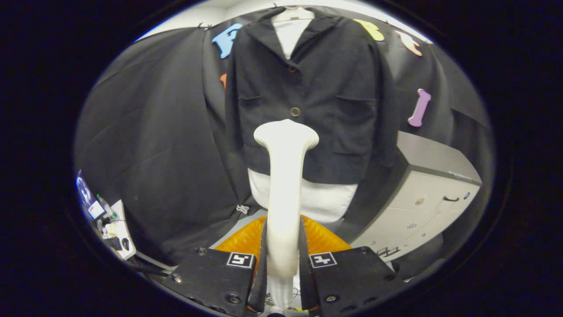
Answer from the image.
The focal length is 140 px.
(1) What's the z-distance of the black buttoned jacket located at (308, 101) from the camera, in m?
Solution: 0.290m.
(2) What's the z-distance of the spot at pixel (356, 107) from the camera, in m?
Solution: 0.254m.
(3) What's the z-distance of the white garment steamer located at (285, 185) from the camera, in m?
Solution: 0.133m.
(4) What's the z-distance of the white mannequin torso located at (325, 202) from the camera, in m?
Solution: 0.375m.
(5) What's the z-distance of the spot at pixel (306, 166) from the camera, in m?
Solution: 0.355m.
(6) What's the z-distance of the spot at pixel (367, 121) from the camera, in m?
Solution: 0.260m.
